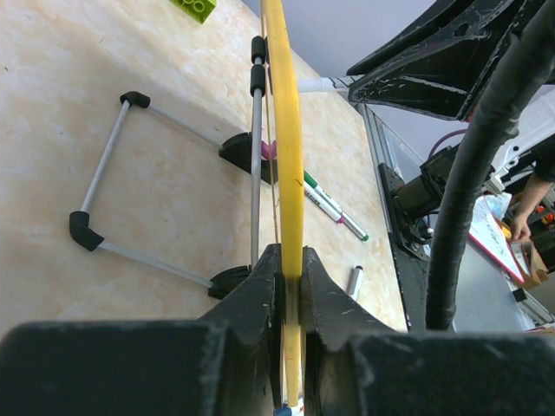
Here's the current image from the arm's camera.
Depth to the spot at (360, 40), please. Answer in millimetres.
About 734 millimetres.
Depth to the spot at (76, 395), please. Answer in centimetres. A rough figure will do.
The camera is 3 centimetres from the spot at (76, 395).
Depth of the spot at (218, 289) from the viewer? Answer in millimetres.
Its depth is about 274 millimetres.
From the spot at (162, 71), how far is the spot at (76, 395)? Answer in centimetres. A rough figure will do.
Somewhere around 39 centimetres.
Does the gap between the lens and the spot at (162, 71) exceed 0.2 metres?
Yes.
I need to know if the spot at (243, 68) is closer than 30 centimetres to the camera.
No.
